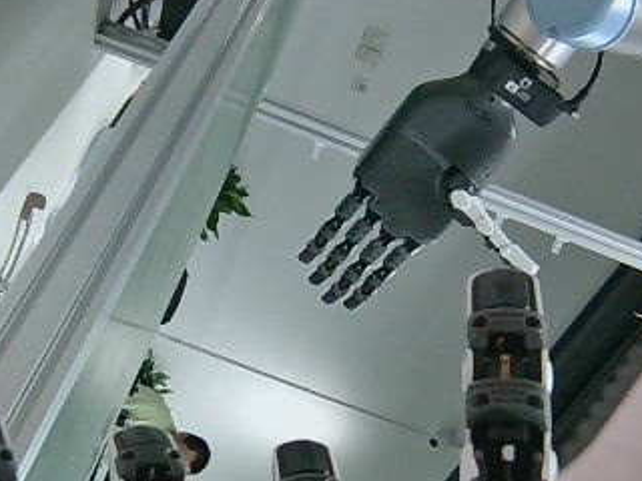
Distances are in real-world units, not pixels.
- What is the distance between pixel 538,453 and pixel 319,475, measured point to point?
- 0.064 meters
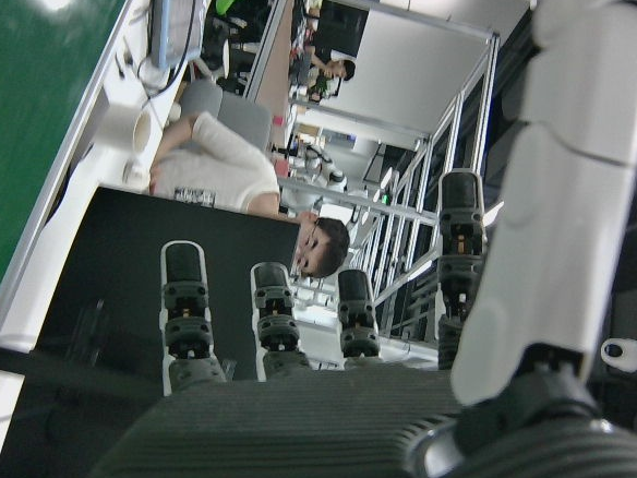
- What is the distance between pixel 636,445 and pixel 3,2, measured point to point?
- 0.270 meters
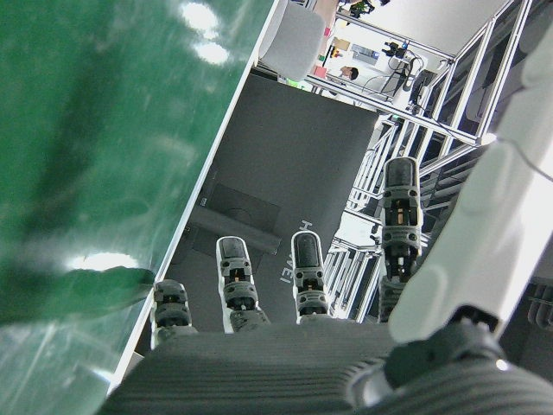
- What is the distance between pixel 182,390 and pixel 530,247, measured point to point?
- 0.067 meters
